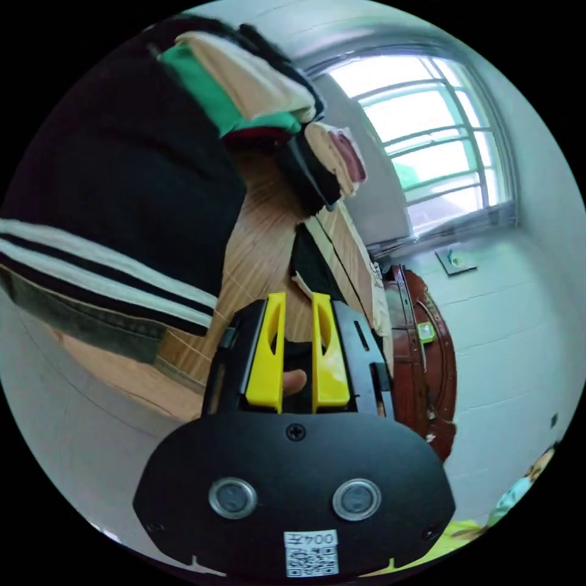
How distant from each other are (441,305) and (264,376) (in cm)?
252.2

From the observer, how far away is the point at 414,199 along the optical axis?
197.9 cm

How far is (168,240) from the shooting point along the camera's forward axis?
128mm

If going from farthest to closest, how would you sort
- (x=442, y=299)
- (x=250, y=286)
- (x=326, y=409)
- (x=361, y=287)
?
(x=442, y=299) > (x=361, y=287) > (x=250, y=286) > (x=326, y=409)

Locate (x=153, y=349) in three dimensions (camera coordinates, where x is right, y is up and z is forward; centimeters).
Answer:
(-15.6, -5.5, 14.7)

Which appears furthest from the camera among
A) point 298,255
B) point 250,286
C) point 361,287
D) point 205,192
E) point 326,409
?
point 361,287

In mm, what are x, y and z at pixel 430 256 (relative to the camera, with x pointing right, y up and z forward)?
(2225, 699, 2281)

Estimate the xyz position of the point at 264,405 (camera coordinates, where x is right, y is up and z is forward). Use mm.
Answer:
(-13, -43, 61)

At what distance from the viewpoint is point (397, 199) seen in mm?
2018

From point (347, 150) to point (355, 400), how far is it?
752mm

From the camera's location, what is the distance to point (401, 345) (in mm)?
1533

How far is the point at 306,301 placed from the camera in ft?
1.806

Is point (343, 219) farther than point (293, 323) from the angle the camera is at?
Yes

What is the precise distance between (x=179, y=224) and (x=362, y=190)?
8.675 feet

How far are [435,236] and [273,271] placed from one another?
3021 millimetres

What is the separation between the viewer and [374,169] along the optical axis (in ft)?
5.938

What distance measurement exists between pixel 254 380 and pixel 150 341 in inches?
6.07

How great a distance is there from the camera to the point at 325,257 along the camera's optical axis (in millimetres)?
780

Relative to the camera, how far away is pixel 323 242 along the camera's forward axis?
31.87 inches

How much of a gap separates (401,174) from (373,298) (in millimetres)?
1921

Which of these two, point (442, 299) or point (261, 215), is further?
point (442, 299)

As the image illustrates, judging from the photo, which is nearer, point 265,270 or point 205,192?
point 205,192

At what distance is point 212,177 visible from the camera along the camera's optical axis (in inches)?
7.52
